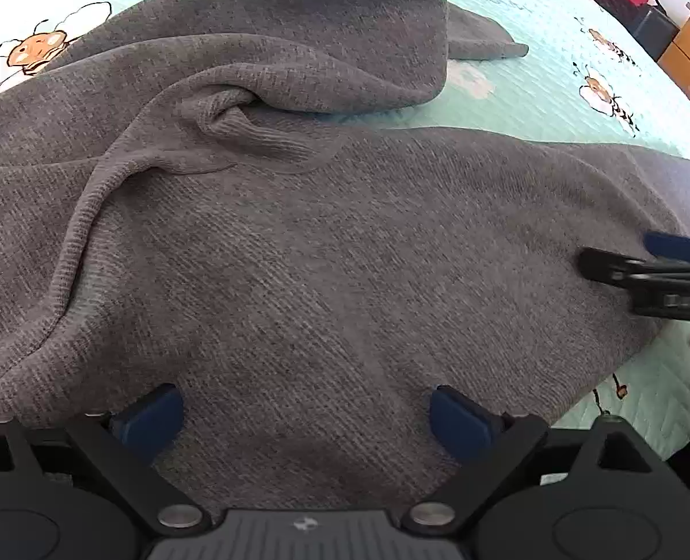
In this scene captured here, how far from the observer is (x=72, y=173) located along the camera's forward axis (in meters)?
0.150

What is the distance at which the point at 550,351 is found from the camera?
0.188 meters

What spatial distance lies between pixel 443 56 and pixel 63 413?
0.268 meters

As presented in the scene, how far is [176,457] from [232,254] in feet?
0.258

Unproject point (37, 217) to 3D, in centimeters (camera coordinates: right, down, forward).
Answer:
(-12.2, -2.6, 13.9)

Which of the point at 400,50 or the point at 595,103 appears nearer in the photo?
the point at 400,50

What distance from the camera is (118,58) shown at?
6.61 inches

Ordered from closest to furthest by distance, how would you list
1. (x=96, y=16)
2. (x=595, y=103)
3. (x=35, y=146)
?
(x=35, y=146) < (x=96, y=16) < (x=595, y=103)

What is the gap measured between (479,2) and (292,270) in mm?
470

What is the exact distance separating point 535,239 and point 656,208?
178 mm

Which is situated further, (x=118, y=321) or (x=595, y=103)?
(x=595, y=103)

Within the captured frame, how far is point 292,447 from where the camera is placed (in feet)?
0.454

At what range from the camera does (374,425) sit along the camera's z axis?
0.484ft

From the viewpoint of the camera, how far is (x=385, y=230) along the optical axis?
0.631 ft

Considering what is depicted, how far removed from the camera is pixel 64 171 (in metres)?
0.149

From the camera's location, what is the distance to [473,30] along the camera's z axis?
1.135ft

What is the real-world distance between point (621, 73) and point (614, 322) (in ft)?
1.665

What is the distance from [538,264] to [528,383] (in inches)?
2.65

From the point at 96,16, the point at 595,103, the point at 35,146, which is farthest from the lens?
the point at 595,103

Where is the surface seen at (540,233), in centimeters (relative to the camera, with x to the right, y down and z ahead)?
(10.9, -2.6, 22.2)

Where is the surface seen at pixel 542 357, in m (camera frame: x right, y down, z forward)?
(0.094, 0.036, 0.186)

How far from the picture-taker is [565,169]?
0.249 metres
